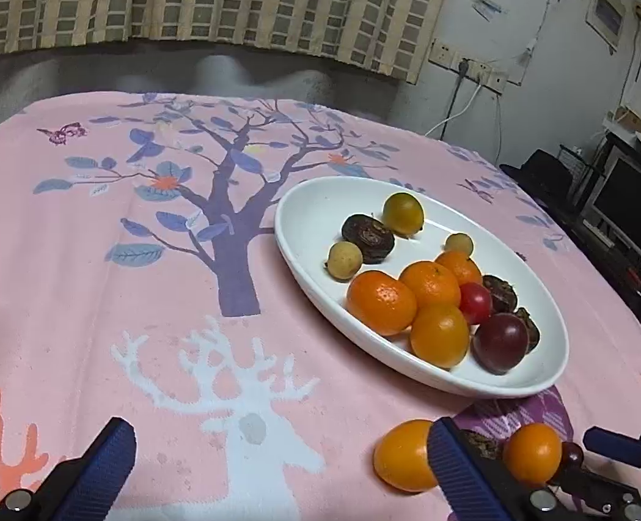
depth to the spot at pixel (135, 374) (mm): 165
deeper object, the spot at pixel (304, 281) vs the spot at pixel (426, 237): spot at pixel (426, 237)
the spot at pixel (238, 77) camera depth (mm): 969
